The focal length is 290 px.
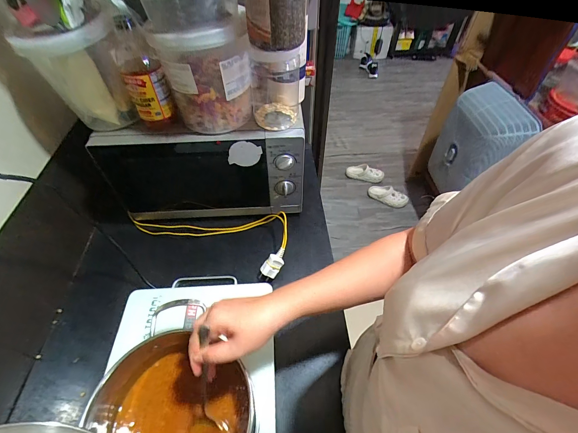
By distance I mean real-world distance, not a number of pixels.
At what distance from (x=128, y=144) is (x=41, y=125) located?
0.222 metres

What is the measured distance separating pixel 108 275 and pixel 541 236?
75.8cm

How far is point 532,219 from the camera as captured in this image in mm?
213

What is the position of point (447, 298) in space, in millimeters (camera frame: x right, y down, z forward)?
(128, 66, 233)

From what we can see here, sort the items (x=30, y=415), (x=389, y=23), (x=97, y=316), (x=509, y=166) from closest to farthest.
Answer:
(x=509, y=166) → (x=30, y=415) → (x=97, y=316) → (x=389, y=23)

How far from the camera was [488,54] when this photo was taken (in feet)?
4.066

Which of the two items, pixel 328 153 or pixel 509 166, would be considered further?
pixel 328 153

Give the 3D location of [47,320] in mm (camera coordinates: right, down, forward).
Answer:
(-495, 212, 586)

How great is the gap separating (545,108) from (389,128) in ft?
3.968

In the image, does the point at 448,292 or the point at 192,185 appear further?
the point at 192,185

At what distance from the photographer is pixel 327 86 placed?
2.867ft

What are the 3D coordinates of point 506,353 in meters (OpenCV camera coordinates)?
(0.147, 0.093, 0.195)

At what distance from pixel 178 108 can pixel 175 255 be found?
0.328m

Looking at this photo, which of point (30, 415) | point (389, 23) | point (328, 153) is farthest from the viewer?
point (389, 23)

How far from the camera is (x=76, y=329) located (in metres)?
0.584

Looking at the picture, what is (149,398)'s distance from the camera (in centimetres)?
43.4

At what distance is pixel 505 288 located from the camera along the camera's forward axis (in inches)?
7.77

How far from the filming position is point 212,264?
26.51 inches

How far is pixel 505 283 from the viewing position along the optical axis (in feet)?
0.650

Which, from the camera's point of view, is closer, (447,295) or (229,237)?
(447,295)

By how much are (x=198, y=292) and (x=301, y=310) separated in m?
0.290

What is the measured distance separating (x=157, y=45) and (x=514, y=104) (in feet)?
4.084

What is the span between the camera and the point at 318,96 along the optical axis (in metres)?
0.859
